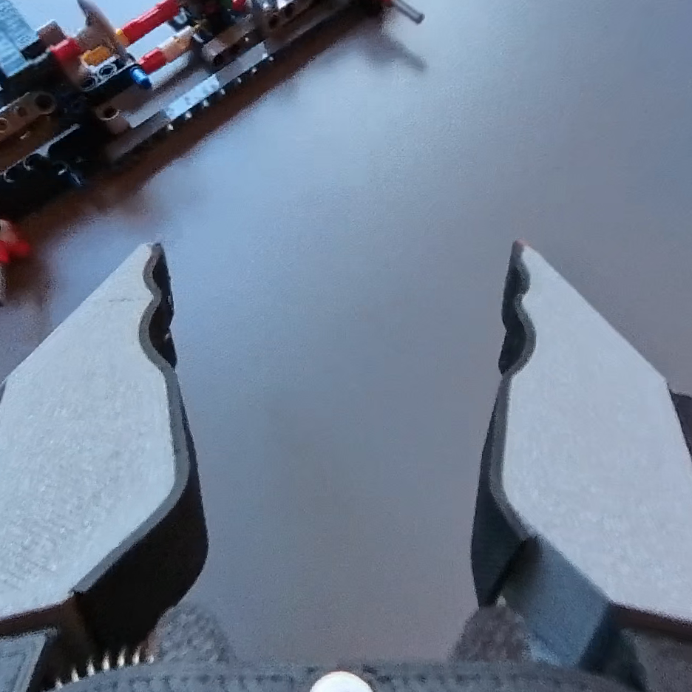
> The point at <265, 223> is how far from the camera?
20.7 cm
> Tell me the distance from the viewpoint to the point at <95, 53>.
21.2 cm
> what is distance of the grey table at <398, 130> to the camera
21.3 cm
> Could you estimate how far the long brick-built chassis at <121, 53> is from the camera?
20.0 cm
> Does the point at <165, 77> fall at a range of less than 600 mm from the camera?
Yes
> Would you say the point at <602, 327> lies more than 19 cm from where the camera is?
No
